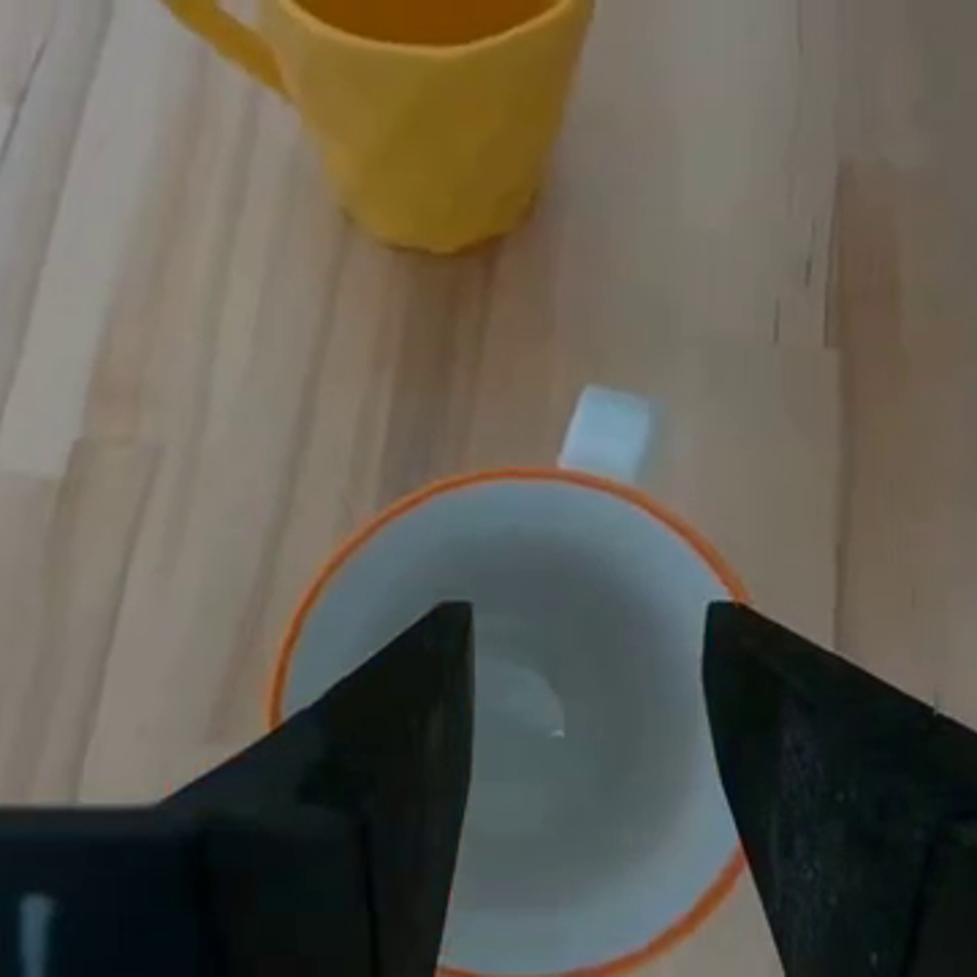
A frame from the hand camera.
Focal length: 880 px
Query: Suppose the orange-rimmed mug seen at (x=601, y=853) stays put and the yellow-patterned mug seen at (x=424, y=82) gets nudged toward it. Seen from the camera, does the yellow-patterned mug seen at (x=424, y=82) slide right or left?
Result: Right
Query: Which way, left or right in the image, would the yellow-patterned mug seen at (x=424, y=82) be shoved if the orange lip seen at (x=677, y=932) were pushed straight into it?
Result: Left
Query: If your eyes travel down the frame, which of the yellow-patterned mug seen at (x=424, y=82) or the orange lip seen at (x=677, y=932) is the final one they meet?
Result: The orange lip
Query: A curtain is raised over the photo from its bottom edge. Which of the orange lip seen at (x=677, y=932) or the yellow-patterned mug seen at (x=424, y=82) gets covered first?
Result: The orange lip
